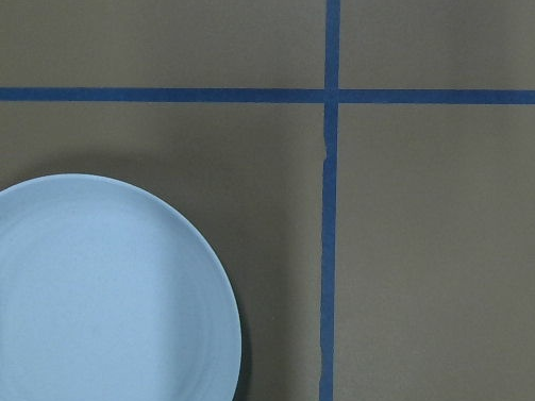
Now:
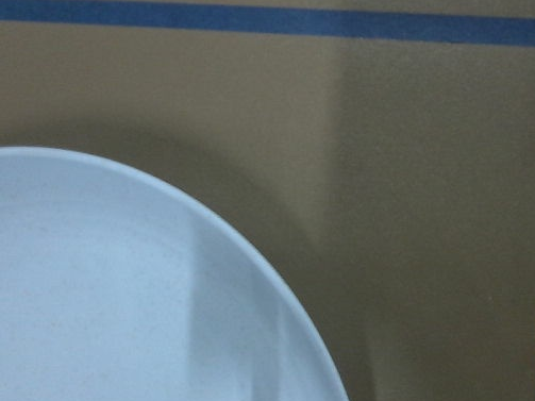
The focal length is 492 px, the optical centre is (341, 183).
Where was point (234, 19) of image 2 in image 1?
[162, 96]
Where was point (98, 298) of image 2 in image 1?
[109, 243]
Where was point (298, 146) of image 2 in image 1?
[201, 159]
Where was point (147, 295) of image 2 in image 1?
[133, 239]
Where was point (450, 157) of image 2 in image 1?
[275, 160]
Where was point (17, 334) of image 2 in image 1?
[69, 264]
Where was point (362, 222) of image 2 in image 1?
[236, 195]
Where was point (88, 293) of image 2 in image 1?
[103, 241]
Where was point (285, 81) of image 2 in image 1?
[191, 127]
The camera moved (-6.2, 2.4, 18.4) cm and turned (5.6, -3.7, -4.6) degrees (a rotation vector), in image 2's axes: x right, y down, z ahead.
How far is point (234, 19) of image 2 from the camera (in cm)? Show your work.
Match in image 1: (162, 96)
Lens distortion: small
Corrected for the turn = (162, 96) rotated by (-5.6, 3.7, 4.6) degrees = (205, 134)
Shift in y = 134 − 19 = 115 px
Pixels from centre = 134 − 183 = -49 px
Depth = (focal length × move down − pixels from centre × move ahead) / shift = (492 × 2.4 − (-49) × 18.4) / 115 = (1180.8 − (-901.6)) / 115 = 2082.4 / 115 = 18.1 cm
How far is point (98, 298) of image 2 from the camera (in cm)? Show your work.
Match in image 1: (109, 243)
Lens distortion: small
Corrected for the turn = (109, 243) rotated by (-5.6, 3.7, 4.6) degrees = (138, 273)
Shift in x = 138 − 98 = 40 px
Pixels from centre = 138 − 341 = -203 px
Depth = (focal length × move right − pixels from centre × move ahead) / shift = (492 × (-6.2) − (-203) × 18.4) / 40 = (-3050.4 − (-3735.2)) / 40 = 684.8 / 40 = 17.1 cm
